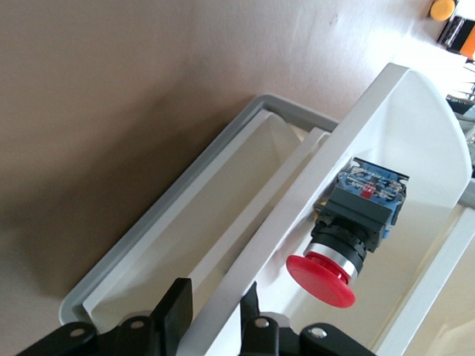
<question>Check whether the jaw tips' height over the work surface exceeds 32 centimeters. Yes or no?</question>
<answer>no</answer>
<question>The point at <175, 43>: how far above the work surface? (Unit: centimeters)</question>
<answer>0.0</answer>
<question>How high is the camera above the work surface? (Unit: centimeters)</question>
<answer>20.0</answer>
